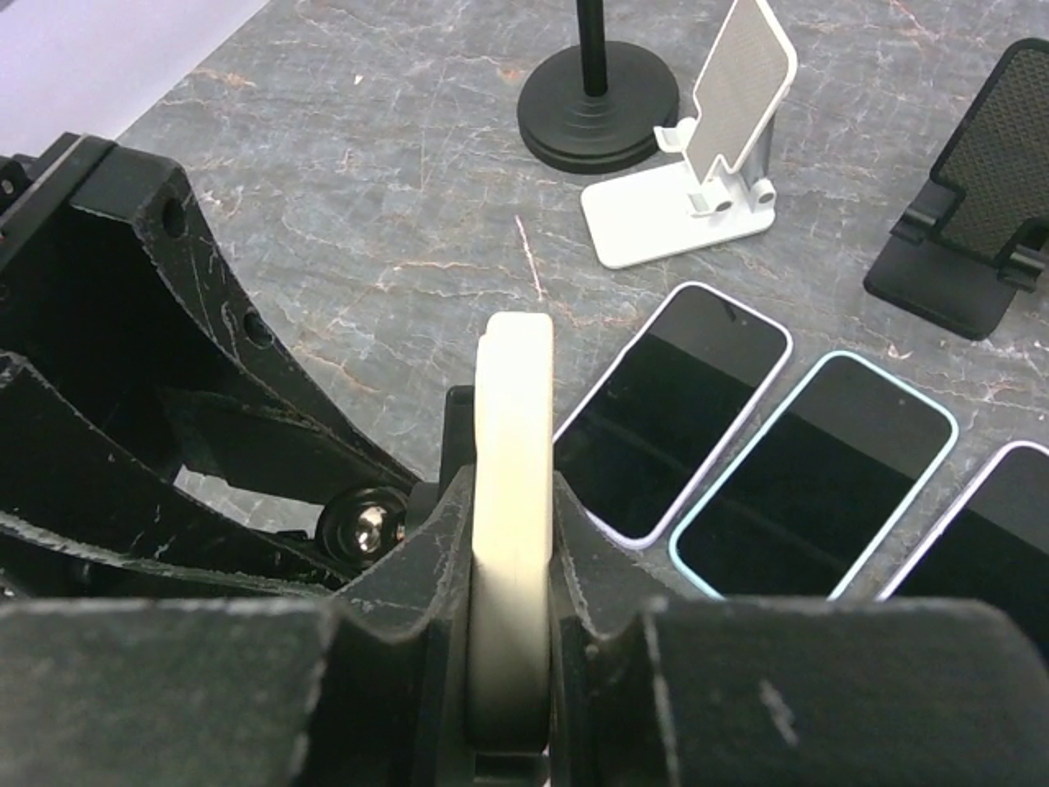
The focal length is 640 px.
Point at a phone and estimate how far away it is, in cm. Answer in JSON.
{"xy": [682, 386], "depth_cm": 34.9}
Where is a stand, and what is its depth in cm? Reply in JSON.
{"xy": [592, 105], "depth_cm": 43.0}
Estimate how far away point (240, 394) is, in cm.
15.3
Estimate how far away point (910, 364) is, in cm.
34.4
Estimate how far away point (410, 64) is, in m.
0.504
